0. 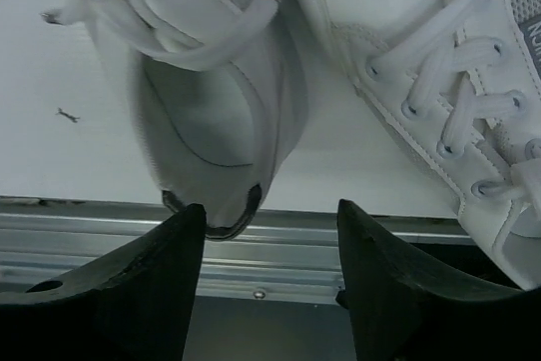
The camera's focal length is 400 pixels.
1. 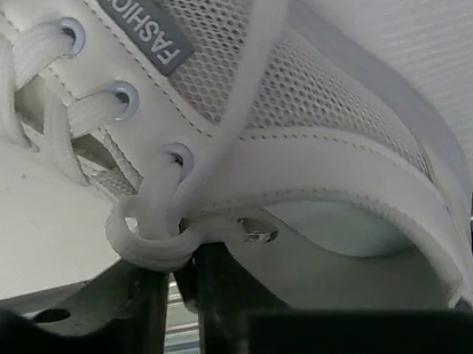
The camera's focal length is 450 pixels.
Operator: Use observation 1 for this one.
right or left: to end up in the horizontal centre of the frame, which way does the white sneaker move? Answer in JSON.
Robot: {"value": "right"}
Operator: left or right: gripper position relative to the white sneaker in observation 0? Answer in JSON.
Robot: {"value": "right"}
